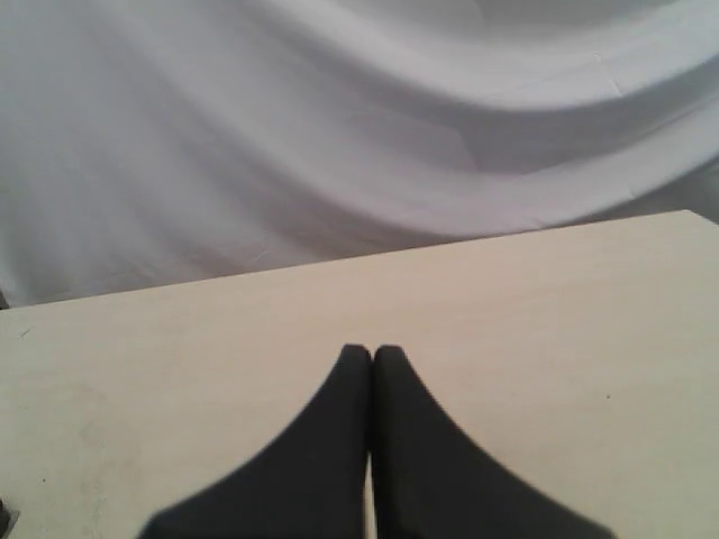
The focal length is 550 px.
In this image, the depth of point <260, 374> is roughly 52.1 centimeters.
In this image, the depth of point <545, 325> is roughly 53.6 centimeters.
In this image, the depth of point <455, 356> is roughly 50.8 centimeters.
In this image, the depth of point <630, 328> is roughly 51.2 centimeters.
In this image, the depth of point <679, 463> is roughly 36.7 centimeters.
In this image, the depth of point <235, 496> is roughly 6.1 centimeters.
